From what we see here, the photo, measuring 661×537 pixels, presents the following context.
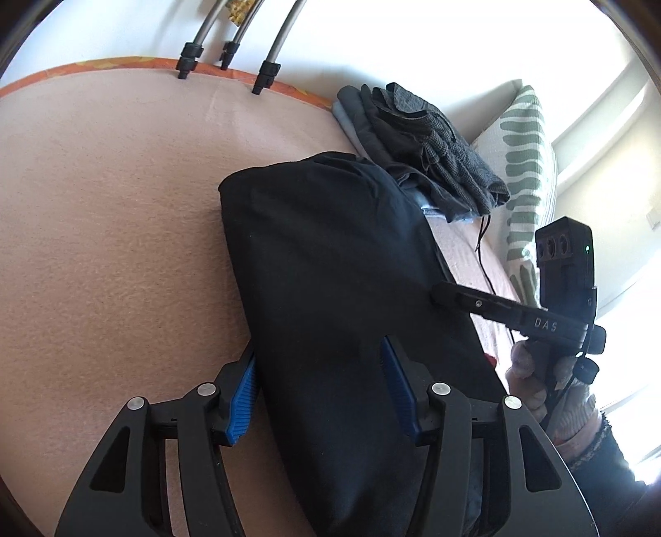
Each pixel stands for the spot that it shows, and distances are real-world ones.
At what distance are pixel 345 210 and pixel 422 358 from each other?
0.105 metres

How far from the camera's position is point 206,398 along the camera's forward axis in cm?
7.0

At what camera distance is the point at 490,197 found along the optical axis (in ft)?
1.002

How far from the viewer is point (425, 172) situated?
0.258m

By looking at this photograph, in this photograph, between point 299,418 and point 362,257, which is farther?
point 362,257

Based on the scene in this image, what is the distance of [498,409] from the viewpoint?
0.065 metres

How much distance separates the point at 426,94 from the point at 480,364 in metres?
0.560

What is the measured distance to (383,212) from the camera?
0.179 m

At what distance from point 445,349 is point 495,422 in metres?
0.099

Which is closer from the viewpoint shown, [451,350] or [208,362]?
[208,362]

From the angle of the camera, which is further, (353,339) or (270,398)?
(353,339)

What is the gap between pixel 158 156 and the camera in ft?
0.488

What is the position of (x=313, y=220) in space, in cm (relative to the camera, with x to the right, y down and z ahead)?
(-0.8, -3.4, 14.7)

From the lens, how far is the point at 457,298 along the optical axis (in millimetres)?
172

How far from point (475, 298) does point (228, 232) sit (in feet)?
0.548

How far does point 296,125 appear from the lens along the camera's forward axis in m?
0.278

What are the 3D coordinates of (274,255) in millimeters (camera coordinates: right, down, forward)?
(-26, -12, 126)
